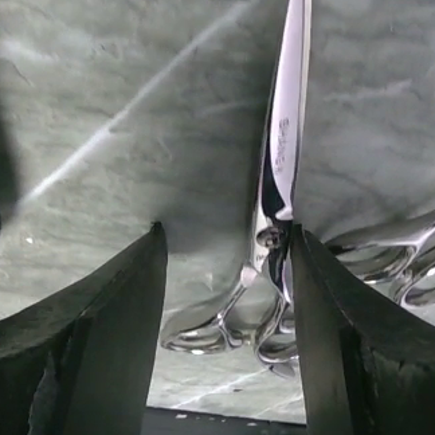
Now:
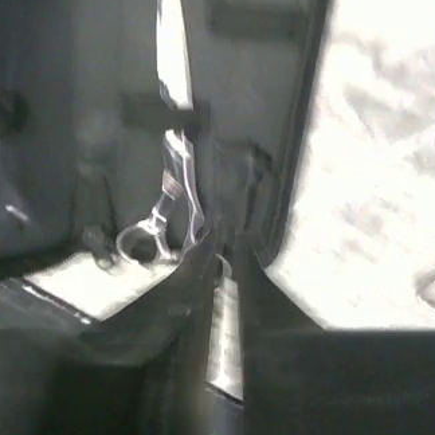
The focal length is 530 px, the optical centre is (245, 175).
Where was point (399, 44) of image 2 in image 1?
out of view
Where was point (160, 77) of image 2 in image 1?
out of view
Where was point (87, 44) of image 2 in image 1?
out of view
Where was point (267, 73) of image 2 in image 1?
out of view
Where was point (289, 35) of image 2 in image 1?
out of view
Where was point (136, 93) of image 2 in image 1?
out of view
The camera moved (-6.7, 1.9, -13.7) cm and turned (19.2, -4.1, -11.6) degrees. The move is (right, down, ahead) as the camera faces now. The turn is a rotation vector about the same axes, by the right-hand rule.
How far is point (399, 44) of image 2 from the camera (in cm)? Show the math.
In image 1: out of view, so can't triangulate
Depth ≈ 22.2 cm
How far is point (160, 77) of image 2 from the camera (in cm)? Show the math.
In image 1: out of view, so can't triangulate
Depth ≈ 24.1 cm
